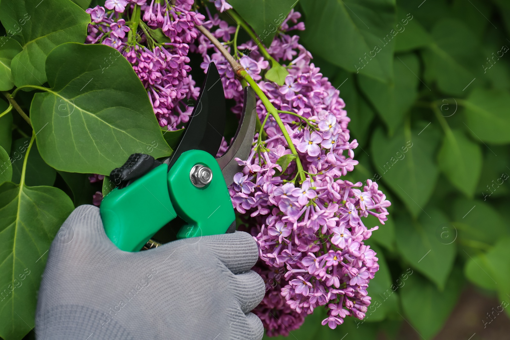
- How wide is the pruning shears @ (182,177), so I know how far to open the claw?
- about 6.9 cm
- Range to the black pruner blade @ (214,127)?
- about 25.1 cm
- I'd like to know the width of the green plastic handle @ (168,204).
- about 3.9 cm
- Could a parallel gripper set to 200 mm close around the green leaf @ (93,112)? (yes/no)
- yes
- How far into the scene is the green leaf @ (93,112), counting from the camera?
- about 23.3 cm
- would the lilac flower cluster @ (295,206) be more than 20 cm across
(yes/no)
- no
